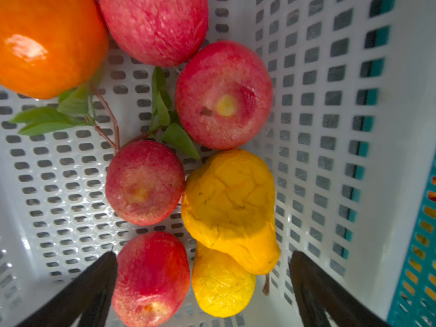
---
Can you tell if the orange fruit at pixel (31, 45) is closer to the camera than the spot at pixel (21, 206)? yes
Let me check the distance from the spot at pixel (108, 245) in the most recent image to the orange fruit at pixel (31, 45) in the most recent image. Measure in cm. 14.9
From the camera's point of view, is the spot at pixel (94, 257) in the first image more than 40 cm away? no
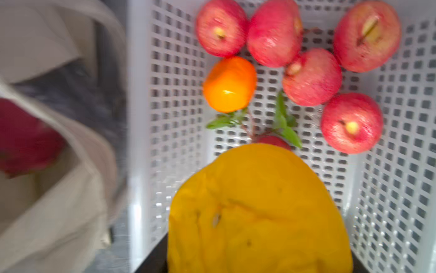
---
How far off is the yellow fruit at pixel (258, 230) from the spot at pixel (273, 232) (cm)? 0.4
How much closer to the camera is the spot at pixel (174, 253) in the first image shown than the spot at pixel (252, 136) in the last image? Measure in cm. 12.4
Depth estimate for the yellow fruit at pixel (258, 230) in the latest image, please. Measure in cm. 6.2
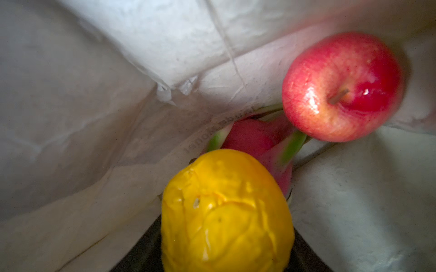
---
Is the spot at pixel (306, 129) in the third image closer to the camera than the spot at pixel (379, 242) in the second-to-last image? yes
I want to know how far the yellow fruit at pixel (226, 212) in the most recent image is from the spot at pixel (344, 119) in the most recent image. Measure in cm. 7.3
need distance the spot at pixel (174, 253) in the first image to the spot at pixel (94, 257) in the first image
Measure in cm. 8.3
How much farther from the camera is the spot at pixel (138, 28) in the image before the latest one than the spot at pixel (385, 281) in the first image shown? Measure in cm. 8.5
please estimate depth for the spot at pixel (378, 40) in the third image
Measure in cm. 7.2
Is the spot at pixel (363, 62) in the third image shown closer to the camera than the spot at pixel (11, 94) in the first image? yes
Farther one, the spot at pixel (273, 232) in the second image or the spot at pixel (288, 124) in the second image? spot at pixel (288, 124) in the second image
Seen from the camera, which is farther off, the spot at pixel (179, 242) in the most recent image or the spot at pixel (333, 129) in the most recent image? spot at pixel (333, 129) in the most recent image
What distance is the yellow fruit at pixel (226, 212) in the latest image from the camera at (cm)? 5.9
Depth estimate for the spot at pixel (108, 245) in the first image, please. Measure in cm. 16.0
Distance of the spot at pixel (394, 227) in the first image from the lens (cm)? 8.5
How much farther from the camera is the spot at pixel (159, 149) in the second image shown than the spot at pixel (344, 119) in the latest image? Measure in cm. 13.8
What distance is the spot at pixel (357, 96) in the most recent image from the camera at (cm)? 7.4
